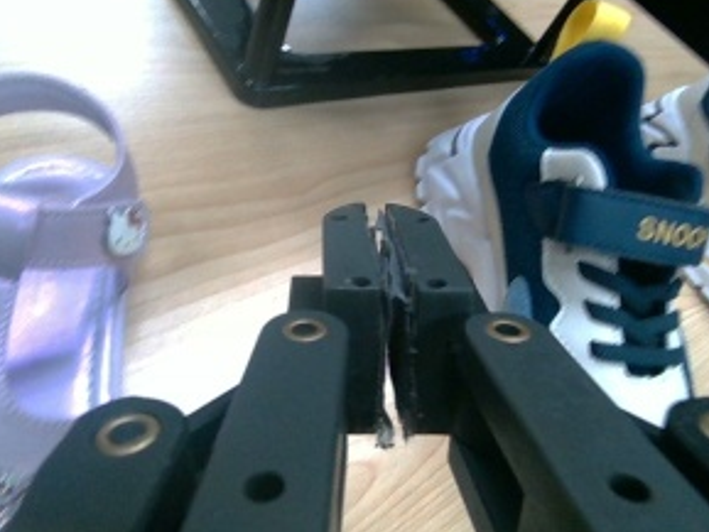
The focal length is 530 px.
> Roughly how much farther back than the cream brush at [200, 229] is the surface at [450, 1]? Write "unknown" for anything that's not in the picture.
unknown
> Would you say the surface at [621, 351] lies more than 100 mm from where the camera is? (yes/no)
Yes
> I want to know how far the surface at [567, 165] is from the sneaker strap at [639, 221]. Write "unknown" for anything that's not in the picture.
~32 mm
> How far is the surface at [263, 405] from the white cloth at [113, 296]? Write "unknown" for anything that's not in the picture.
unknown
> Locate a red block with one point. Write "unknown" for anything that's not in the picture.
unknown
